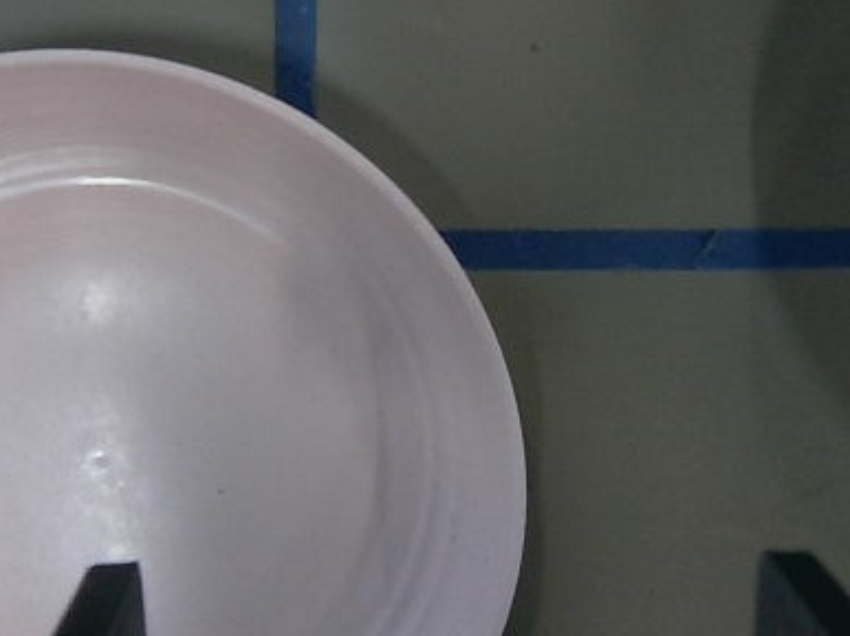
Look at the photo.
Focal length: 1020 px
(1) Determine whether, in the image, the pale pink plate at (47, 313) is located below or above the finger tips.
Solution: above
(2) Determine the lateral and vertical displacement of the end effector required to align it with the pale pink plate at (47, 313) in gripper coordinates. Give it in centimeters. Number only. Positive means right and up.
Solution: [-8.9, 2.4]
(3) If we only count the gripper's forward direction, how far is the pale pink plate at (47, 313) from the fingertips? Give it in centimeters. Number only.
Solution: 8.8
